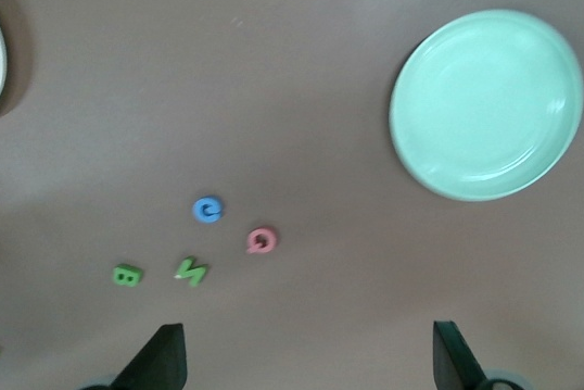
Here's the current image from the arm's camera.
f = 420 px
For a 30 cm opening, is the green plate at pixel (487,103) narrow enough? Return a boolean. True
